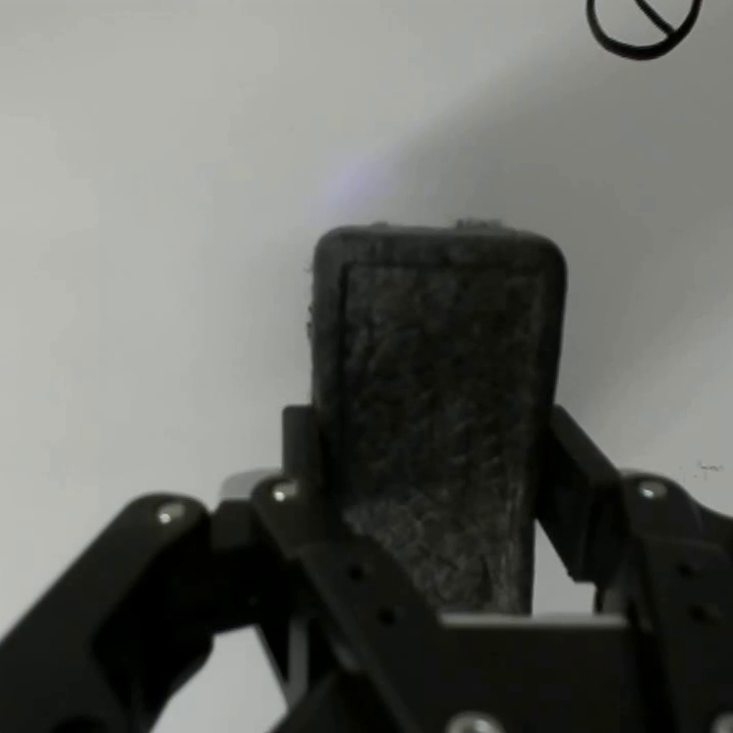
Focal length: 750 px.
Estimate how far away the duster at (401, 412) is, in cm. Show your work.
Actual span ≈ 4.6 cm
Edge pixels: (313, 405), (544, 424)
Apparent span = √((544 − 313)² + (424 − 405)²) = 232 px
Depth = focal length × actual span / apparent span = 750 × 4.6 / 232 = 14.9 cm
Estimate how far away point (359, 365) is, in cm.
14.6
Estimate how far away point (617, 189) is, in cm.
24.8
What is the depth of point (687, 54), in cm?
24.0
